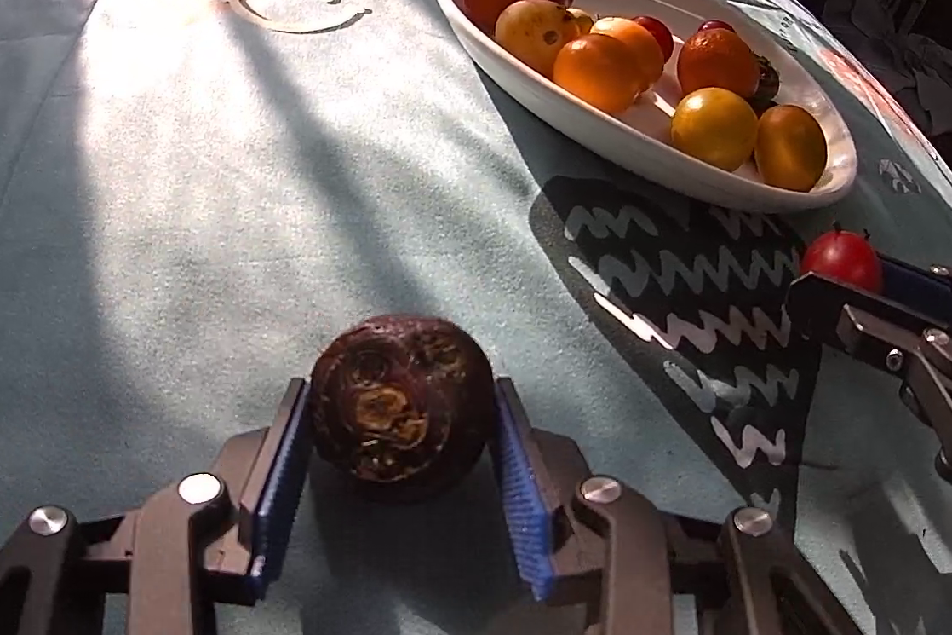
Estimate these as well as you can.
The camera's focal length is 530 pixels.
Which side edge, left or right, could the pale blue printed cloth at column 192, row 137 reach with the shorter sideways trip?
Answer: Left.
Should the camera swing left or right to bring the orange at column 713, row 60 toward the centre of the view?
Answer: Right.
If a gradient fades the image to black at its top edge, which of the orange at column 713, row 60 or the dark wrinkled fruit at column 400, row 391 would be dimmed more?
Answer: The orange.
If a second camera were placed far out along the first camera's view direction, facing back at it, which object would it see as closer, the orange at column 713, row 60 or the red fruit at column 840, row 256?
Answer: The orange.
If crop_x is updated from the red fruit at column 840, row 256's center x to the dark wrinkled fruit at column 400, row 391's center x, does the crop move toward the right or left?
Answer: Left.
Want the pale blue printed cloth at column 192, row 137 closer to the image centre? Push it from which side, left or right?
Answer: Left.
